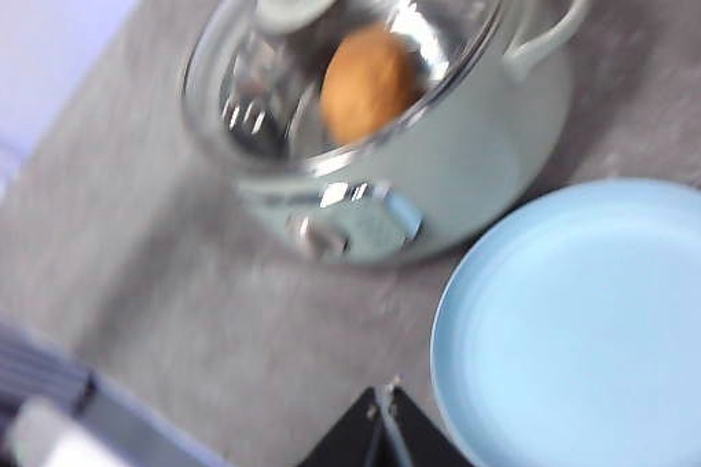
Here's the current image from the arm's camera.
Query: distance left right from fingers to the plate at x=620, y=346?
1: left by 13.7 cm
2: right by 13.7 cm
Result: 2: right by 13.7 cm
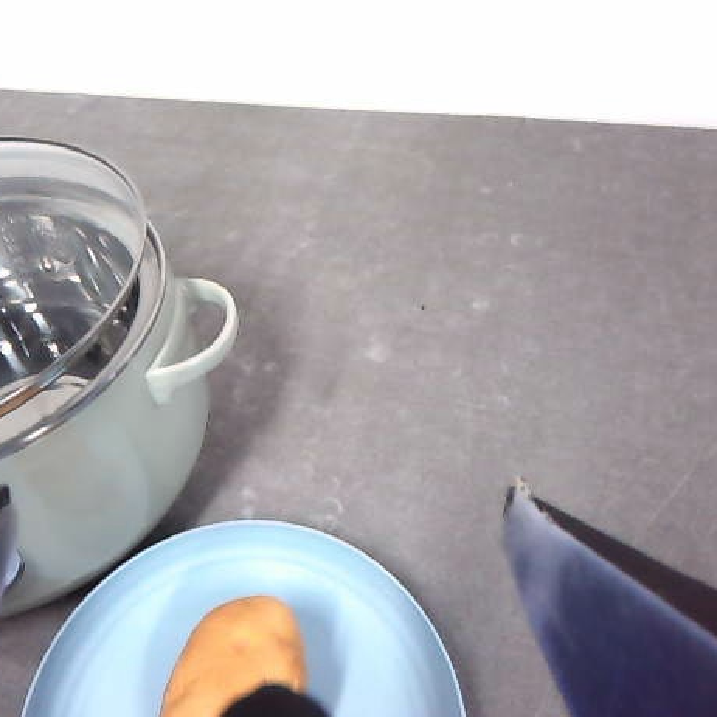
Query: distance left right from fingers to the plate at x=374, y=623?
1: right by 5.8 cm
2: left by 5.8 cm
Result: 1: right by 5.8 cm
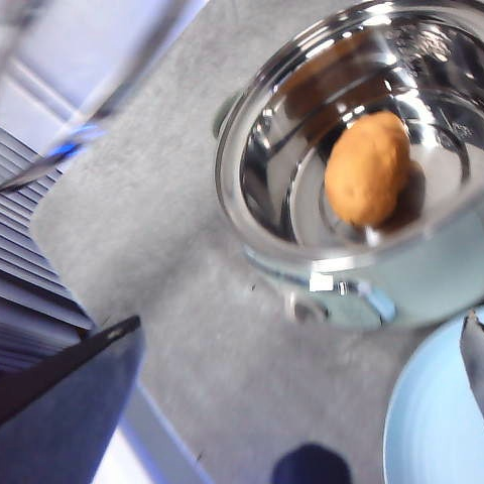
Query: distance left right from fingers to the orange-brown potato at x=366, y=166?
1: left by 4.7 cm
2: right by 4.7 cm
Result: 2: right by 4.7 cm
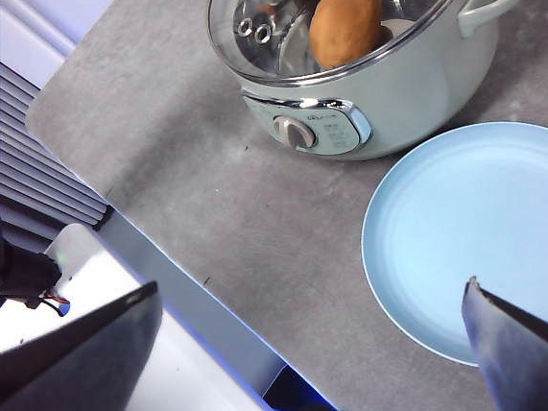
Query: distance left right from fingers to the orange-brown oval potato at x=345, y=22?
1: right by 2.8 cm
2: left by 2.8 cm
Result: 1: right by 2.8 cm
